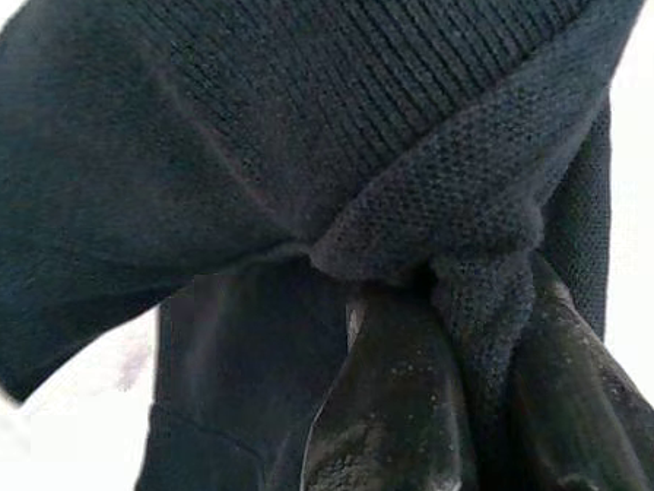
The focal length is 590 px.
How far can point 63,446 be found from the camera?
2.122 feet

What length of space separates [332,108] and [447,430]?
3.6cm

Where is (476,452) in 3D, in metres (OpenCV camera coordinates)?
(0.015, 0.021, 0.060)

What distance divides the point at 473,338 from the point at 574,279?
1.87 inches

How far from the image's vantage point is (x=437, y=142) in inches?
2.40

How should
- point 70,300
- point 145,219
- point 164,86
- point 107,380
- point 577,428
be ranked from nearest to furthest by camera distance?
point 577,428
point 164,86
point 145,219
point 70,300
point 107,380

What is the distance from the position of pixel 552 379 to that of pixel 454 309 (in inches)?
0.48

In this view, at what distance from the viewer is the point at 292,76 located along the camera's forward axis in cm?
6.8

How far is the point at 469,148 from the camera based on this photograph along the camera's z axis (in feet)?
0.199

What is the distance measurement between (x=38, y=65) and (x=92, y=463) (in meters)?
0.645

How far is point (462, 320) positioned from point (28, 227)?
106 mm

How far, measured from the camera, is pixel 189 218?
0.348 feet

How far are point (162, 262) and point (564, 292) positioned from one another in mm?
86

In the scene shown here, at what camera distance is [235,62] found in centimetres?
7.1

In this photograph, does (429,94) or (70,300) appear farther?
(70,300)

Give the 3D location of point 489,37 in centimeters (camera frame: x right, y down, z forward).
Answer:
(1.7, -2.2, 6.1)

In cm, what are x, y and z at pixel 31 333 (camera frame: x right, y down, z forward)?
(-7.6, 2.3, 15.8)

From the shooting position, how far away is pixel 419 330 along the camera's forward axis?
64 mm

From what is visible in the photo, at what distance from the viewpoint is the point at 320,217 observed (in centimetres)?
7.3

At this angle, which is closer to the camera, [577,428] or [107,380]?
[577,428]

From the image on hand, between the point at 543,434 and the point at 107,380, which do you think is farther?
the point at 107,380

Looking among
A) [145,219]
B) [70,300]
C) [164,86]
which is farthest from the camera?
[70,300]

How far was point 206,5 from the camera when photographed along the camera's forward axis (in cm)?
6.9
